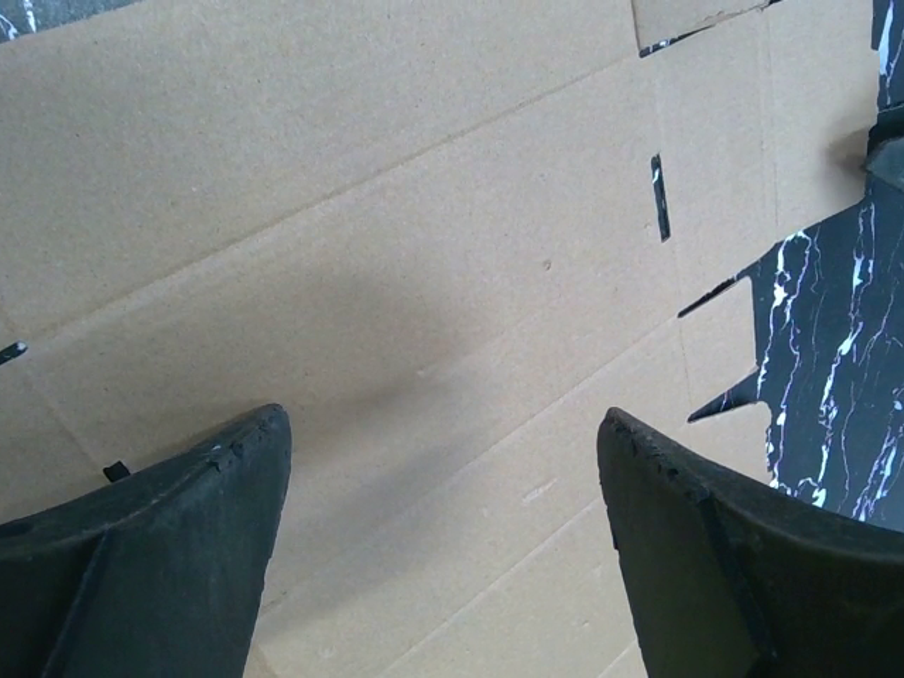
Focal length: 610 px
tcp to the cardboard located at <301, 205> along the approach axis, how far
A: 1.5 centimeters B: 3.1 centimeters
B
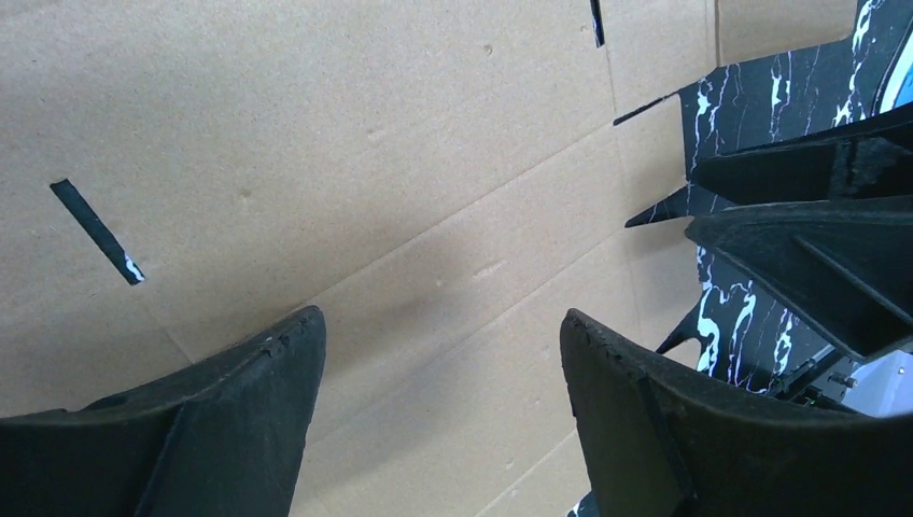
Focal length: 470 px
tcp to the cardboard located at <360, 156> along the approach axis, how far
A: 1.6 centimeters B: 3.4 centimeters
B
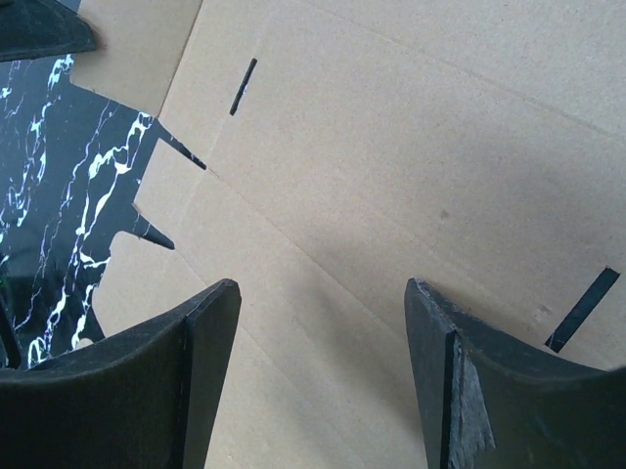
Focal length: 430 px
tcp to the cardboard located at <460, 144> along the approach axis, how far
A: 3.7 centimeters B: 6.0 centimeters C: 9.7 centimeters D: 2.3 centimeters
A
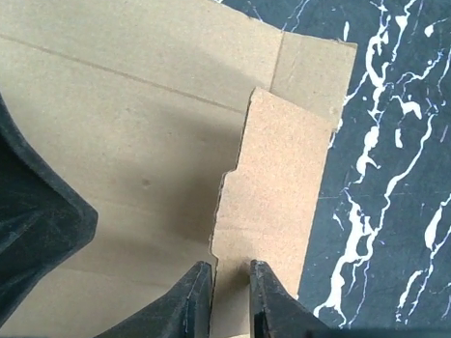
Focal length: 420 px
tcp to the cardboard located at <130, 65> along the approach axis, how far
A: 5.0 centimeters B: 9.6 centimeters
B
